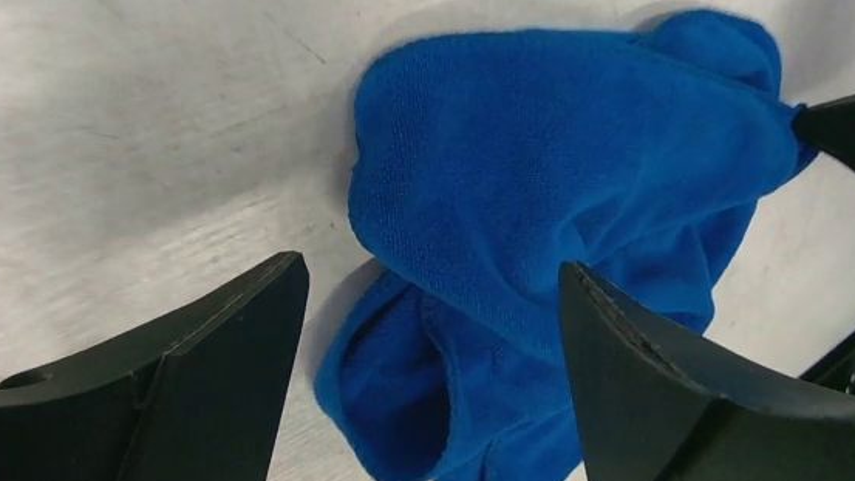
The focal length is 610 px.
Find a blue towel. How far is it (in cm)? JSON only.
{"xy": [526, 152], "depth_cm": 20.9}
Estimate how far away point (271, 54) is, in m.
0.192
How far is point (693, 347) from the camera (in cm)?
8.9
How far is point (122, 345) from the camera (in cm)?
8.8
